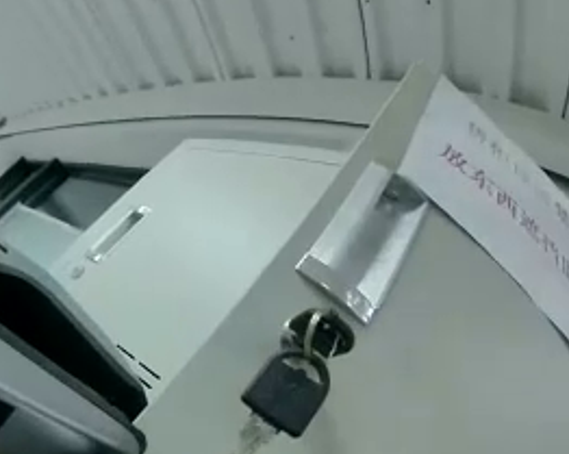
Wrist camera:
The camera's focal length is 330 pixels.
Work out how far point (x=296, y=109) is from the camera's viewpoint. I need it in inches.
60.6 inches
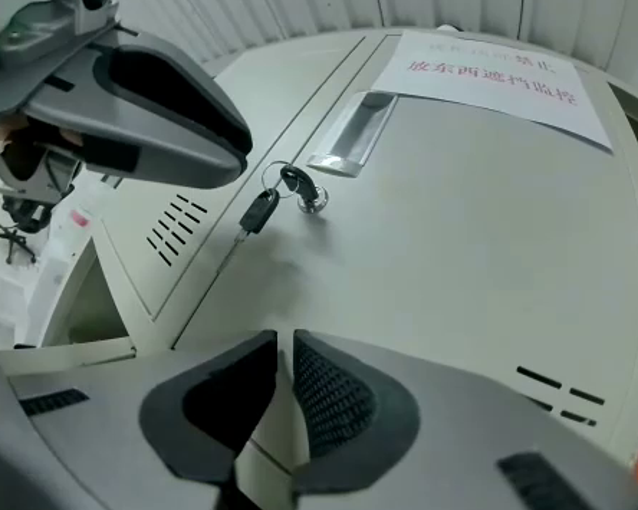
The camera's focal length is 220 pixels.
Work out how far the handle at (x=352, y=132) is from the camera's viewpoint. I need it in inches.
6.1 inches
